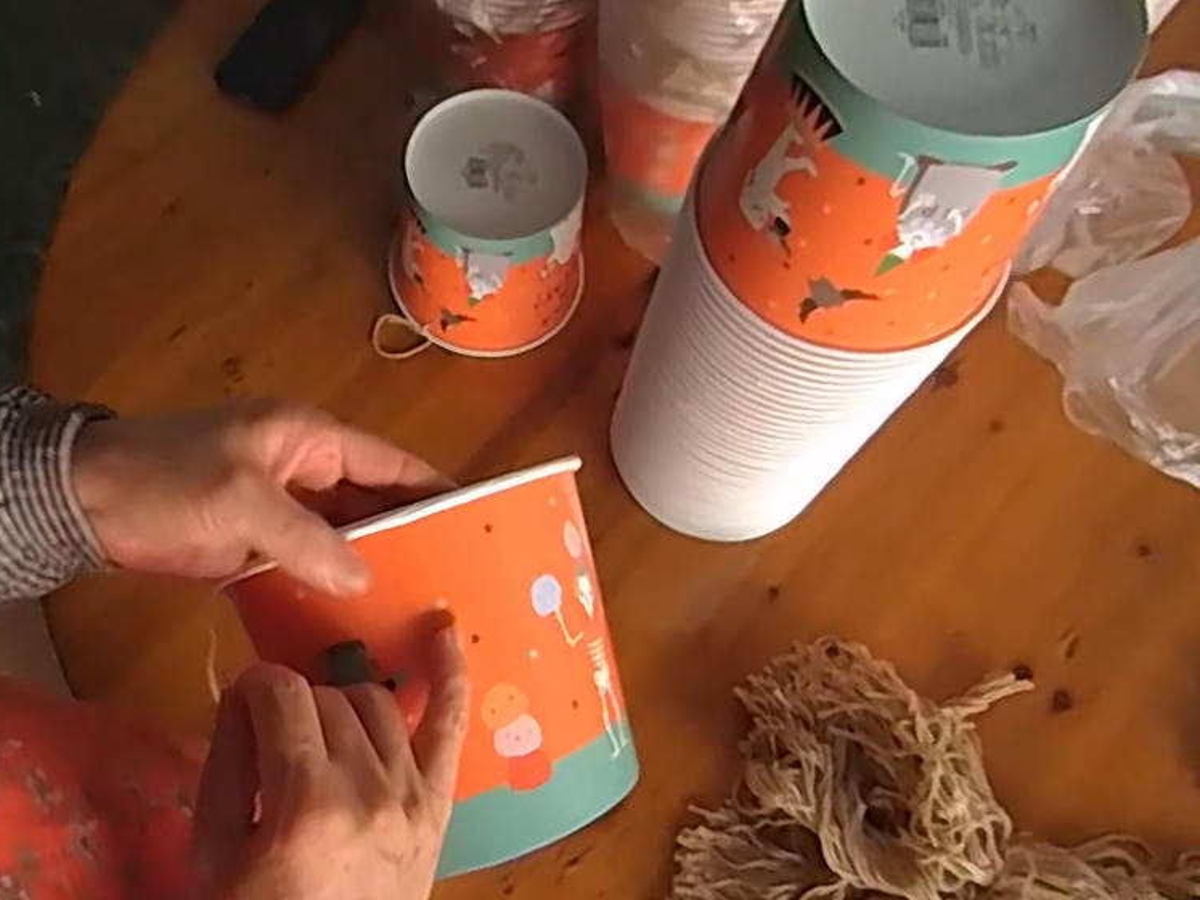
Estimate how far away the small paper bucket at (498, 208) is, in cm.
75.4
